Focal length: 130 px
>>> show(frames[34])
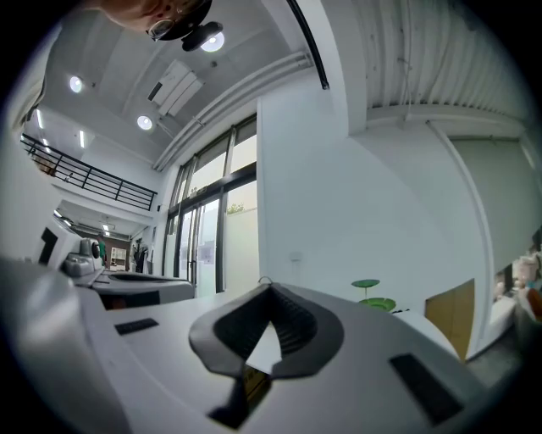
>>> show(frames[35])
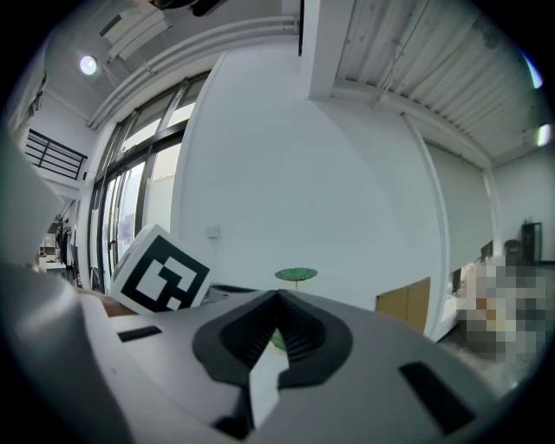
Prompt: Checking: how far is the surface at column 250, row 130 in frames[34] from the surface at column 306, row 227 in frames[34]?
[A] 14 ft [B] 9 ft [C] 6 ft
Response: B

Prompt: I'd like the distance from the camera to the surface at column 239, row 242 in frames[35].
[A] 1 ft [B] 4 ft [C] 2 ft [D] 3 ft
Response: D

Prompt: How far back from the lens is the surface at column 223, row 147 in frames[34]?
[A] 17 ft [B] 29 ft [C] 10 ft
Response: C

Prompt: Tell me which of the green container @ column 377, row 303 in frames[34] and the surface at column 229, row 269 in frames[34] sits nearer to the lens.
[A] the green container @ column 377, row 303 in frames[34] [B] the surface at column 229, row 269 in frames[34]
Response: A

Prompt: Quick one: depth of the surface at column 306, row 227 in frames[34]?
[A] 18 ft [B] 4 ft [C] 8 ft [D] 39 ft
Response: B

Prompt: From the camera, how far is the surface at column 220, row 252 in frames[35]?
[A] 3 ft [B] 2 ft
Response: A

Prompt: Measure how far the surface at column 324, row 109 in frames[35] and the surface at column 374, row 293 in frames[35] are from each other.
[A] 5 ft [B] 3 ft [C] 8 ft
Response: A

